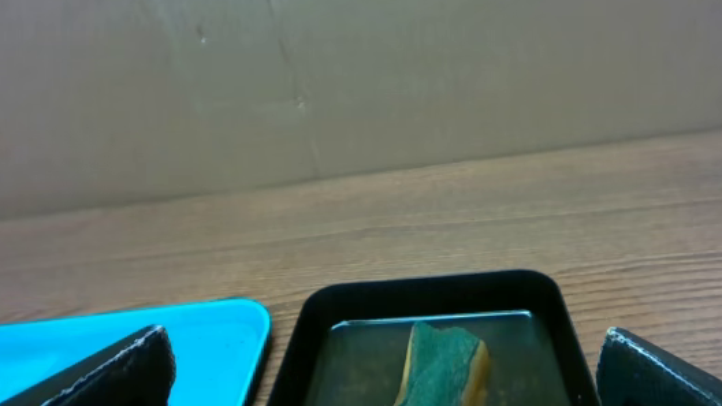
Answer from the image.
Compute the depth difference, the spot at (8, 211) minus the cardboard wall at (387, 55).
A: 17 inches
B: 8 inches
B

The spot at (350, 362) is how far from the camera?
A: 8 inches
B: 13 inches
B

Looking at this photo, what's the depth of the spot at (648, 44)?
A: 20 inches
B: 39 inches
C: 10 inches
A

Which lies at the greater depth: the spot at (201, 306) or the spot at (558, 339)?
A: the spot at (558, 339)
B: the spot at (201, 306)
B

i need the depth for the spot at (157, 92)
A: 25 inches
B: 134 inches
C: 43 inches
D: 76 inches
A

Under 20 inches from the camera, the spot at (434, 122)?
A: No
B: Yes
A

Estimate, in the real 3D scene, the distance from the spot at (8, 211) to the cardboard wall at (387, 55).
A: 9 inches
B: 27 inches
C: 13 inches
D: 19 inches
B

